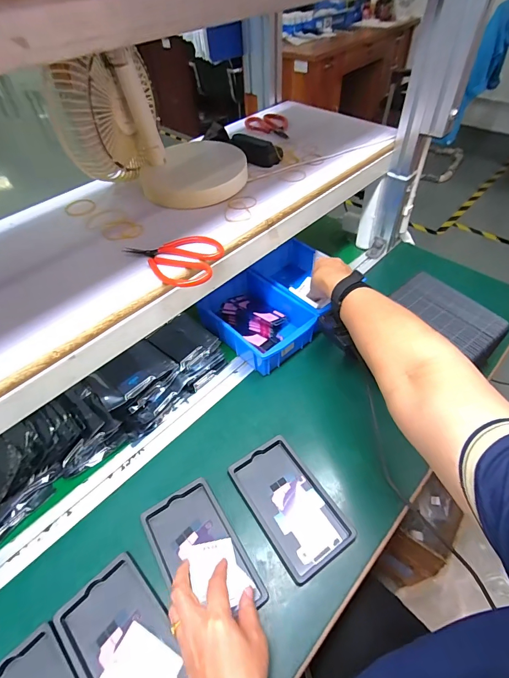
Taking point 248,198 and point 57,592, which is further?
point 248,198

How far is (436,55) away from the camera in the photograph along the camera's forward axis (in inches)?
21.02

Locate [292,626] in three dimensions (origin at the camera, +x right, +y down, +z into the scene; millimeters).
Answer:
(42, 314, 387)

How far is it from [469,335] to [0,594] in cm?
69.2

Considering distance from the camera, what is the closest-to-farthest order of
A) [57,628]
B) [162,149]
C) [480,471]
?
[480,471] → [57,628] → [162,149]

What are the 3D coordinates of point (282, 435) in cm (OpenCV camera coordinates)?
(4.1, 14.0, 51.7)

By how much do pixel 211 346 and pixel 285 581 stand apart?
33.6cm

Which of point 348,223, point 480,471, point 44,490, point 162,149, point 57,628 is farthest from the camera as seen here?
point 348,223

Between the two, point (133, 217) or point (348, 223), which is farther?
point (348, 223)

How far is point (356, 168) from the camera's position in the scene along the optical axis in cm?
61.5

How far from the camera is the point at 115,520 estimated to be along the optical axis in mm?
462

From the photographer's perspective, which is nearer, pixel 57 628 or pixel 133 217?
pixel 57 628

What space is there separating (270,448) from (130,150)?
49.1 cm

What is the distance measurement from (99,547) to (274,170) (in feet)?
1.97

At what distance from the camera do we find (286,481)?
0.48 metres

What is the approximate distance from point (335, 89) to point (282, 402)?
2.31m

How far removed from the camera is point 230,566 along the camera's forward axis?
41.5cm

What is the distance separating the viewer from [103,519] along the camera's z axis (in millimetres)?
467

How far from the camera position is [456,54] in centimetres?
51.8

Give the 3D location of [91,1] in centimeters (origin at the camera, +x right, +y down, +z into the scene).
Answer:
(-11.1, -22.9, 24.1)

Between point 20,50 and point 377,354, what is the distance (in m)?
0.39

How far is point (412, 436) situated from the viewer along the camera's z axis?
0.35 m

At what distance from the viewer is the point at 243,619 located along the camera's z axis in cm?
35.8
